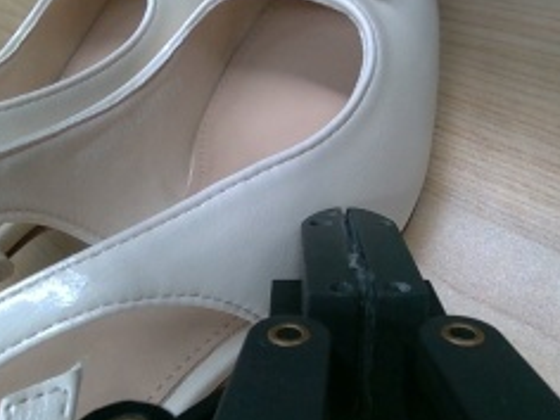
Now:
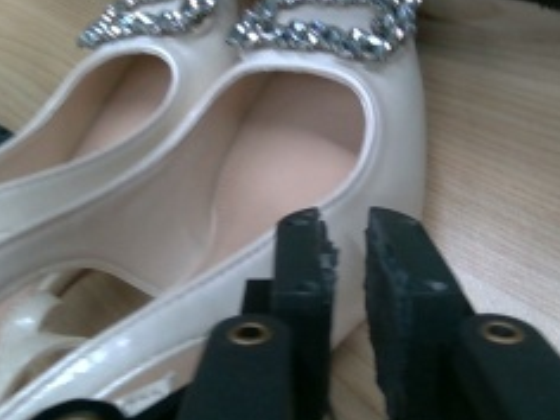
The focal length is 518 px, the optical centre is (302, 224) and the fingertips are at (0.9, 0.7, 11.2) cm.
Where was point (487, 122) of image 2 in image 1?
[519, 52]
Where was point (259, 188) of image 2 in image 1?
[241, 134]
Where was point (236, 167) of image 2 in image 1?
[219, 110]
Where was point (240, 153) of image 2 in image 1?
[225, 94]
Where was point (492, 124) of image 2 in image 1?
[528, 54]
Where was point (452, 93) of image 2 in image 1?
[474, 22]
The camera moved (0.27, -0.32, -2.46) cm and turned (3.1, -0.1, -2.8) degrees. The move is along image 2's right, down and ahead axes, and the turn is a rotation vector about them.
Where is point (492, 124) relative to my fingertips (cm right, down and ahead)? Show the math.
In image 1: (528, 54)
Lens distortion: small
Without the rotation = (528, 54) rotated by (-3.1, 0.1, 2.8) degrees = (533, 95)
Shift in x = 533 − 492 = 41 px
Pixels from centre = 533 − 302 = 231 px
Depth = (focal length × move right − pixels from centre × move ahead) / shift = (518 × 0.27 − 231 × (-2.46)) / 41 = (139.86 − (-568.26)) / 41 = 708.12 / 41 = 17.3 cm
Right of the camera = (x − centre x) × depth / focal length = (492 − 302) × 17.3 / 518 = 6.3 cm
Down from the camera = (y − centre y) × depth / focal length = (124 − 224) × 17.3 / 518 = -3.3 cm
From the fingertips = (right, down, depth) − fingertips = (6.3, -3.3, 17.3) − (0.9, 0.7, 11.2) = (5.4, -4.0, 6.1) cm
Is that point where the fingertips would close? no
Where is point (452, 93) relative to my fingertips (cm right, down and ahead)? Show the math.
In image 1: (474, 22)
Lens distortion: small
Without the rotation = (474, 22) rotated by (-3.1, 0.1, 2.8) degrees = (481, 62)
Shift in y = 62 − 93 = -31 px
Pixels from centre = 62 − 224 = -162 px
Depth = (focal length × move down − pixels from centre × move ahead) / shift = (518 × (-0.32) − (-162) × (-2.46)) / (-31) = (-165.76 − 398.52) / (-31) = -564.28 / (-31) = 18.2 cm
Right of the camera = (x − centre x) × depth / focal length = (452 − 302) × 18.2 / 518 = 5.3 cm
Down from the camera = (y − centre y) × depth / focal length = (93 − 224) × 18.2 / 518 = -4.6 cm
From the fingertips = (right, down, depth) − fingertips = (5.3, -4.6, 18.2) − (0.9, 0.7, 11.2) = (4.4, -5.3, 7.0) cm
Is that point where the fingertips would close? no
